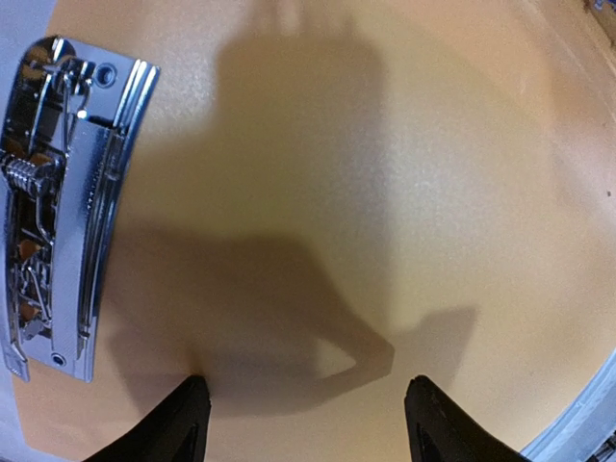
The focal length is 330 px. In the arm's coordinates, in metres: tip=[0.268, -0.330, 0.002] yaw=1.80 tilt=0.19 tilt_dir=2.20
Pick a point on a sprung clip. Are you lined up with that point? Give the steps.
Sprung clip: pixel (67, 212)
Going straight down, the gripper lands at: (304, 385)
Offset right in the image ≈ -0.056 m
Offset up in the image ≈ 0.063 m
Image right, in the arm's axes = (cos(yaw), sin(yaw)) = (cos(1.80), sin(1.80)) = (-0.227, 0.974)
Image up, in the arm's axes = (-sin(yaw), cos(yaw)) = (-0.974, -0.227)
Move = offset right × image right + offset up × image up = -0.056 × (-0.227, 0.974) + 0.063 × (-0.974, -0.227) = (-0.049, -0.069) m
Target = tip + move = (0.268, -0.330) + (-0.049, -0.069) = (0.219, -0.399) m
Length of the move = √((-0.049)² + (-0.069)²) = 0.085 m
Lined up (within 0.02 m)? 0.085 ≥ 0.02, so no
